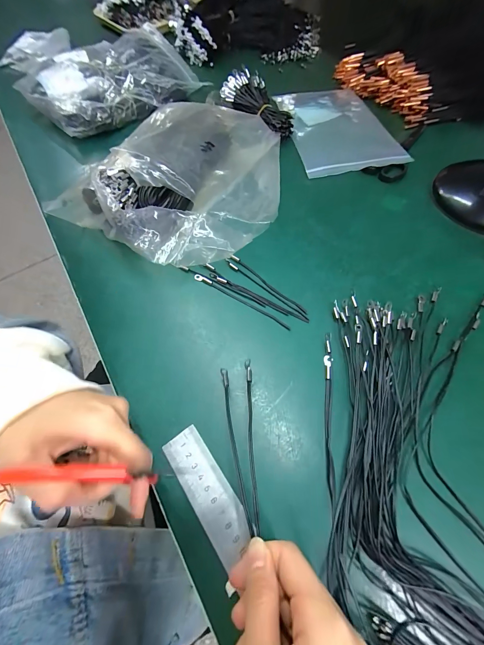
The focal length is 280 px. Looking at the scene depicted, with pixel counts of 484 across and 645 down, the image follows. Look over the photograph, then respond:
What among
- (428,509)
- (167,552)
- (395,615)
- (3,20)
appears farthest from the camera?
(3,20)

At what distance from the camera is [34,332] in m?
0.220

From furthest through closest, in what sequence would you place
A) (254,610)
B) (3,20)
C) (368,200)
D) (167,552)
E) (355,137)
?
1. (3,20)
2. (355,137)
3. (368,200)
4. (167,552)
5. (254,610)

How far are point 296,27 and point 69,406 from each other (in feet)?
2.789

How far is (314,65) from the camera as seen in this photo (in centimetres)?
56.1

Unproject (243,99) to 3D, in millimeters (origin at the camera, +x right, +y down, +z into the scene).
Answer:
(2, -365, 427)

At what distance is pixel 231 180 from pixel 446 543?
1.403ft

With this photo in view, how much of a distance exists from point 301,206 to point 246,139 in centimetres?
15.4

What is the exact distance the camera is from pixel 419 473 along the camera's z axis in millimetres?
243

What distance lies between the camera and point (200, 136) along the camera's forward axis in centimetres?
33.8

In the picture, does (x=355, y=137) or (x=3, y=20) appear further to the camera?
(x=3, y=20)

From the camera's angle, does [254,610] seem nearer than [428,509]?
Yes

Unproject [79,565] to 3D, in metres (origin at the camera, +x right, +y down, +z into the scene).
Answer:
(-0.124, 0.183, 0.231)

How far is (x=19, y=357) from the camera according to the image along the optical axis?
0.214 m

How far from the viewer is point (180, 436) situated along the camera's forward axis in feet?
0.853

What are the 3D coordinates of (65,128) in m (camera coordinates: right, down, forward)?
(-0.282, -0.314, 0.426)

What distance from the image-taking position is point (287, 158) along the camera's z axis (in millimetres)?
425

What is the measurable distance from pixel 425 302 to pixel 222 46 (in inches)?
28.51

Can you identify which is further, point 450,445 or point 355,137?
point 355,137

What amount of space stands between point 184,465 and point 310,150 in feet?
1.479

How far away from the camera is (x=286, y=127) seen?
42.0 centimetres

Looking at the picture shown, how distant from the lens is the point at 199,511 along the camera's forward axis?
0.237 m

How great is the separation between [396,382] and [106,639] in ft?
1.029
